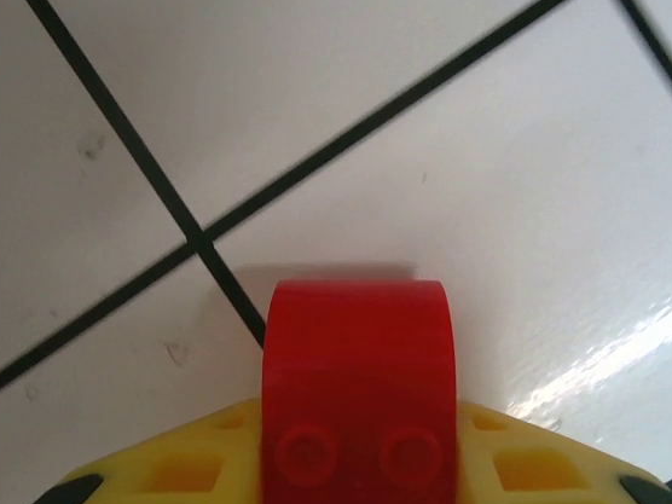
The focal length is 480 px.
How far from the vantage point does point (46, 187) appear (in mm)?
105

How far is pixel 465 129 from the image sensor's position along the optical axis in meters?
0.098

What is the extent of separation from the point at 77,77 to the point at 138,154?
21mm

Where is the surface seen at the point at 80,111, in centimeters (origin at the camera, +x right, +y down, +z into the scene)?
(-5.5, -3.0, 10.3)

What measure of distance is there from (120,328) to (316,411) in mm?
55

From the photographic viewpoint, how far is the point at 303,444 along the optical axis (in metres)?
0.074

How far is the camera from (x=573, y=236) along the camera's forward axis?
9.8 centimetres

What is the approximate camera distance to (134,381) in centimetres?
10.7

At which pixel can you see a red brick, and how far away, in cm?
(359,369), 7.6 cm

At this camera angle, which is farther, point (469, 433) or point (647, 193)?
point (647, 193)

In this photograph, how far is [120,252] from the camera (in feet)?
0.344

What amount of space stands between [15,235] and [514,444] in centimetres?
10.9

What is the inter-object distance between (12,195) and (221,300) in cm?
5.2

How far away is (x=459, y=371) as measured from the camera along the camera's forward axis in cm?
10.1

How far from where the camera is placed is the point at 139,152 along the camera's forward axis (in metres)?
0.103

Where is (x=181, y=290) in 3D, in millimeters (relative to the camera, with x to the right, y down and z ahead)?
(-33, 8, 104)

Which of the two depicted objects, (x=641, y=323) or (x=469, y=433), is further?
(x=641, y=323)
